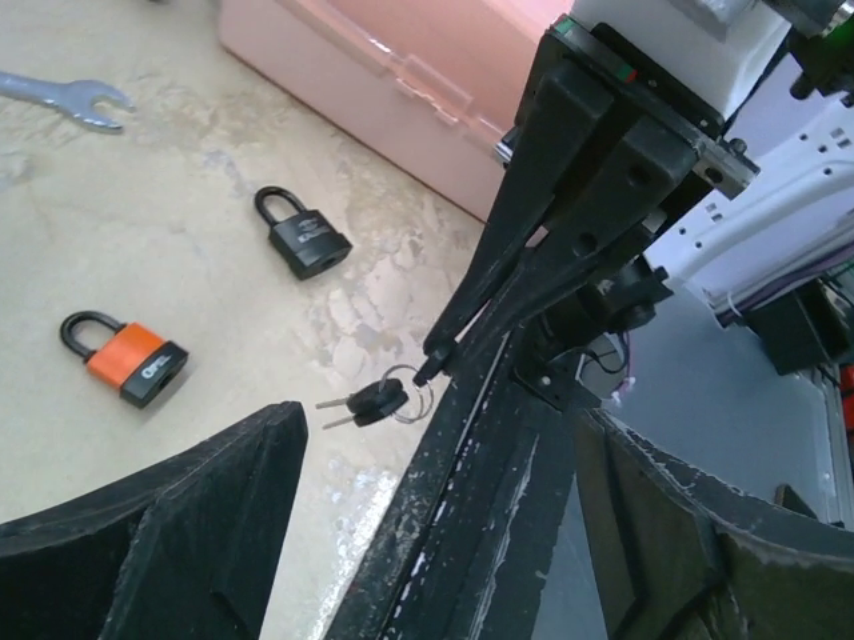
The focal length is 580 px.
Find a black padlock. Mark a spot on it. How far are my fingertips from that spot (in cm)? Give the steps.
Where the fingertips would meet: at (436, 419), depth ≈ 14.8 cm
Black padlock: at (303, 240), depth ≈ 47.9 cm
Ahead = object depth - fingertip depth = 47.9 - 14.8 = 33.1 cm
Right of the fingertips ≈ -13.0 cm
Down from the fingertips ≈ -9.5 cm
Distance = √(ahead² + right² + down²) = √(33.1² + (-13.0)² + (-9.5)²) = 36.8 cm
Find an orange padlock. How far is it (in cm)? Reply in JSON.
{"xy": [127, 358], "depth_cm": 36.3}
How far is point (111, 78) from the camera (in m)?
0.478
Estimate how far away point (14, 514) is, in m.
0.313
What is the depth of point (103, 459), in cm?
34.9
